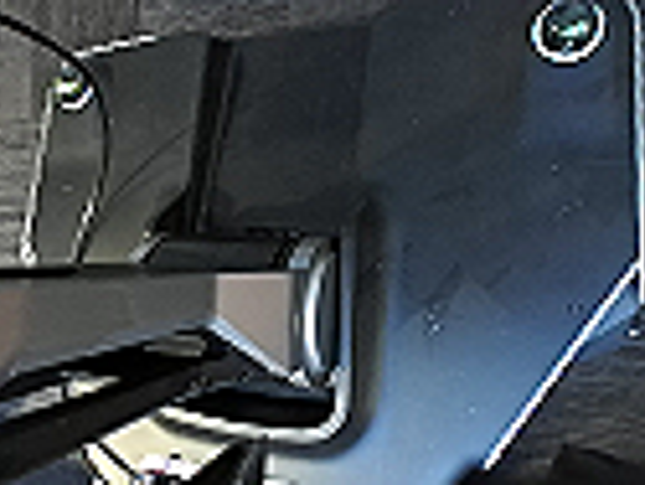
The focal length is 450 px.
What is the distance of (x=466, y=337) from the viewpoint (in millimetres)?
373

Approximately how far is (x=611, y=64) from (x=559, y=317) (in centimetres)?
21.3

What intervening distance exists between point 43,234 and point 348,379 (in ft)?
1.367

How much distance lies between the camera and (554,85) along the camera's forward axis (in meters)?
0.379

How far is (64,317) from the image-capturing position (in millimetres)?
173

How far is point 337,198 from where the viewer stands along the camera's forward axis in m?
0.463

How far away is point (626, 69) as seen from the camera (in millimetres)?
361

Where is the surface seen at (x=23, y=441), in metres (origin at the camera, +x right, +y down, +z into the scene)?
(-0.114, 0.076, 0.173)

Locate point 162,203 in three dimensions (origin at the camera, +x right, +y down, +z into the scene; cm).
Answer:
(-17.5, -4.2, 49.9)

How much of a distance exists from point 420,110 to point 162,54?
0.316 meters

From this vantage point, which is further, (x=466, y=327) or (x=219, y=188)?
(x=219, y=188)

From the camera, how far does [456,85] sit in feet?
1.341

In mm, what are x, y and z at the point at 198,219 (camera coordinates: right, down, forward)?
(-135, -25, 498)

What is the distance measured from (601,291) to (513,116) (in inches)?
6.40

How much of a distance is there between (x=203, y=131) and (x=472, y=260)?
0.321 meters

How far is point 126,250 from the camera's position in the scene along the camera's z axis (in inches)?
19.86

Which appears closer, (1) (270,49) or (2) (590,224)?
(2) (590,224)

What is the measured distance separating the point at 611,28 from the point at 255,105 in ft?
1.157

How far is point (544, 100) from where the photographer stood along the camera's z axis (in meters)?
0.380

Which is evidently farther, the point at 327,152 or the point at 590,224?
the point at 327,152

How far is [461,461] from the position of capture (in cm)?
36.1
